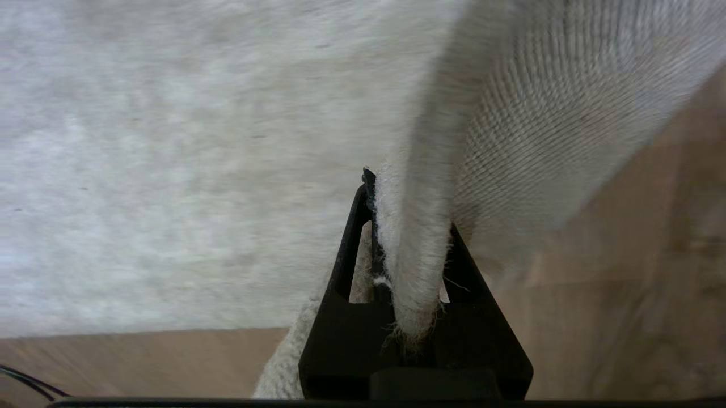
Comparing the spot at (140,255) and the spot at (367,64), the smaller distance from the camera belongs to the spot at (367,64).
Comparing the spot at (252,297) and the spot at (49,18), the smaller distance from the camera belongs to the spot at (49,18).
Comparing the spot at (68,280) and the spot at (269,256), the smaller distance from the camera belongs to the spot at (269,256).
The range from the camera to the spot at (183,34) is 26.6 cm.
